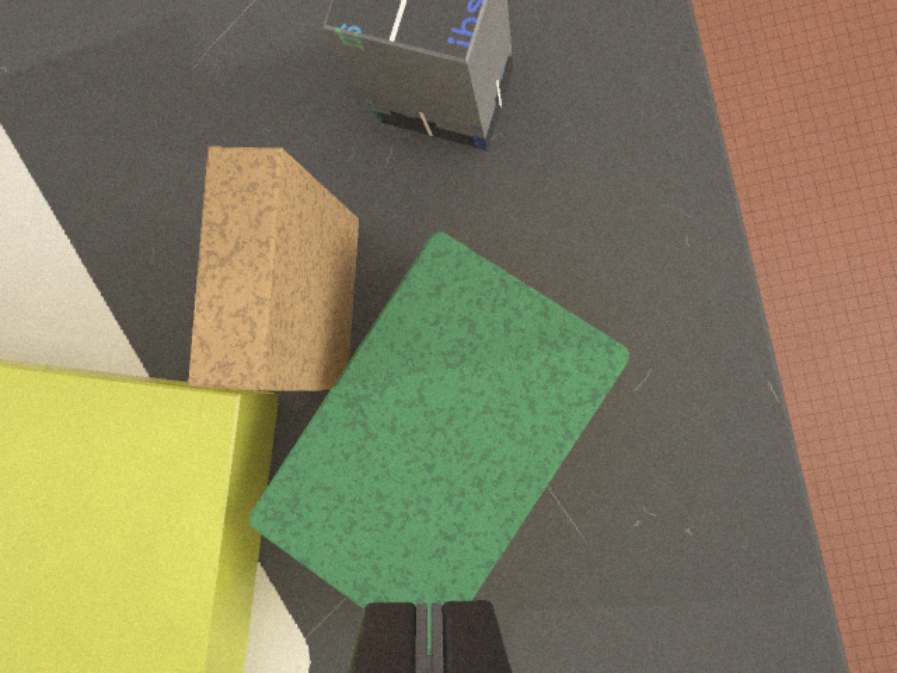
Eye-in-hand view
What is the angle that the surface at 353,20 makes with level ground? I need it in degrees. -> 0 deg
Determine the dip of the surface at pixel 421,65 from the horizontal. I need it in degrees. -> 90 deg
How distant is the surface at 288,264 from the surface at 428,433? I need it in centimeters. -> 6.3 centimeters
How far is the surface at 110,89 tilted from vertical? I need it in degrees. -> 90 deg
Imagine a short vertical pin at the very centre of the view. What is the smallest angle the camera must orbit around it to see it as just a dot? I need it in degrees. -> 8 deg
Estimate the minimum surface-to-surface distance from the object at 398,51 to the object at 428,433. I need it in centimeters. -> 3.8 centimeters
